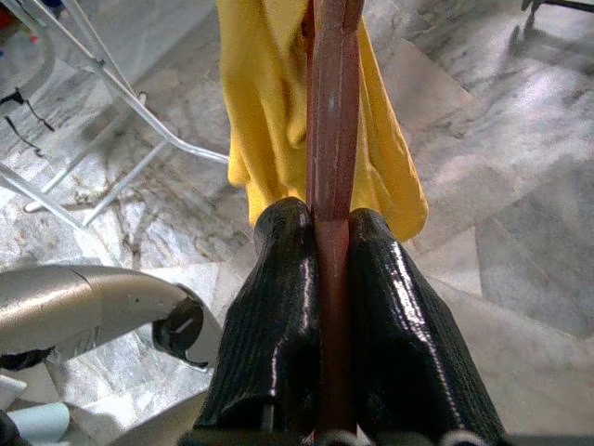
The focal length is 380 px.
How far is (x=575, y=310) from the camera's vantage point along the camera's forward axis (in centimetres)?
75.6

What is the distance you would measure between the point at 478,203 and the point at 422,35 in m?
0.591

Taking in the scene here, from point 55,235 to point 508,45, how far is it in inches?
56.95

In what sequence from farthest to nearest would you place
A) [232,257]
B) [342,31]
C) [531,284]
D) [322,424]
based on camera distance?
[232,257], [531,284], [342,31], [322,424]

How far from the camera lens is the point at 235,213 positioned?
3.361 feet

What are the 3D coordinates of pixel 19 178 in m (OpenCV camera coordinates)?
(-0.649, -0.100, 0.873)

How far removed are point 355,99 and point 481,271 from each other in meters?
0.847

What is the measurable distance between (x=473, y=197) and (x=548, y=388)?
0.420 m

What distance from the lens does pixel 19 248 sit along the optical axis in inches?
45.91

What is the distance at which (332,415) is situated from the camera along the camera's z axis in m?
0.064

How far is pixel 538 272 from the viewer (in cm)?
80.1

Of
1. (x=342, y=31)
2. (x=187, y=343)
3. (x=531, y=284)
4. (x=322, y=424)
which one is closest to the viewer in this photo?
(x=322, y=424)

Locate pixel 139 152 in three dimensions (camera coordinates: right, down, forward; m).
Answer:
(-0.511, -0.221, 1.209)

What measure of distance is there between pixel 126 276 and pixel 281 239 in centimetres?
41.5

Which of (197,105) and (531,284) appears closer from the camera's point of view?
(531,284)

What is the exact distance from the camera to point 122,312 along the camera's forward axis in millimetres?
421

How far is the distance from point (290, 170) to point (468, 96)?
1.044m

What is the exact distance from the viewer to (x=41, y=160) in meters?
1.335

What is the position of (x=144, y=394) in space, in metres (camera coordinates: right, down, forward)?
(-0.370, 0.414, 0.902)

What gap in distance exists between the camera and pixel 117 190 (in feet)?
3.441

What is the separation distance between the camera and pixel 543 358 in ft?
2.404

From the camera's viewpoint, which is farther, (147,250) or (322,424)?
(147,250)

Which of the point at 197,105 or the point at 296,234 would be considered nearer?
the point at 296,234
